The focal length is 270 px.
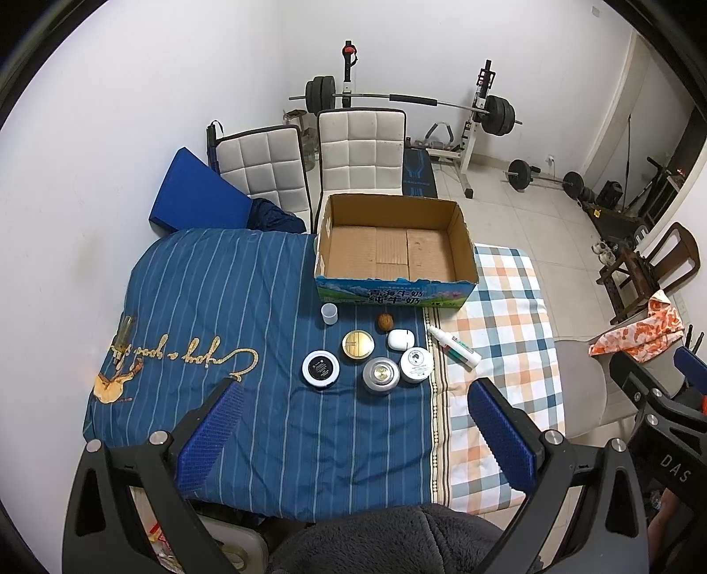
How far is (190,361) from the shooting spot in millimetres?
511

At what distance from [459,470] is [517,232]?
1797 millimetres

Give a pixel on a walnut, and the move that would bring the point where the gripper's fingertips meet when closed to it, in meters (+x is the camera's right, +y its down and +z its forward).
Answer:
(385,321), offset (0.061, 0.013, 0.425)

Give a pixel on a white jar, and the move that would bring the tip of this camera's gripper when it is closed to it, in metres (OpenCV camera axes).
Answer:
(416, 364), offset (0.115, 0.091, 0.366)

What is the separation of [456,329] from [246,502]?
56.3 cm

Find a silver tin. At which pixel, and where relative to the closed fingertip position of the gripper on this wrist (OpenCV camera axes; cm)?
[381,375], offset (4.7, 10.5, 34.4)

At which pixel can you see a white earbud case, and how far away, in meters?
[400,340], 0.535 meters

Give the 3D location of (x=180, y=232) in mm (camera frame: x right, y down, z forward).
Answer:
(-526, -199, 672)

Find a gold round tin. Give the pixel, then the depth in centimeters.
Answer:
(358, 345), 52.7 centimeters

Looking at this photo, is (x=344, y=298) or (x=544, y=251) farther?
(x=544, y=251)

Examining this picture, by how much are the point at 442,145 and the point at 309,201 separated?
1.500 meters

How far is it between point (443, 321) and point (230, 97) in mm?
1279

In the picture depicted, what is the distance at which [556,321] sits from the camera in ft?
4.371

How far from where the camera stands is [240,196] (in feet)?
3.165

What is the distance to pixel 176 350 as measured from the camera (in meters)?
0.516

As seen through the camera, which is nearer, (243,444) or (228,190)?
(243,444)

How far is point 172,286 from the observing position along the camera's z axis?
0.578 meters

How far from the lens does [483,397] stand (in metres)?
0.102

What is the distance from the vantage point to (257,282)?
61.4 cm

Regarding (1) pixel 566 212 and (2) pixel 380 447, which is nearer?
(2) pixel 380 447

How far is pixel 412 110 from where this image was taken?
5.568 feet

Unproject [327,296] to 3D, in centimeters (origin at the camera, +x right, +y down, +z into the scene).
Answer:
(-6.0, -0.4, 57.2)

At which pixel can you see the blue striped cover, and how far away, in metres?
(212, 300), 0.581 metres
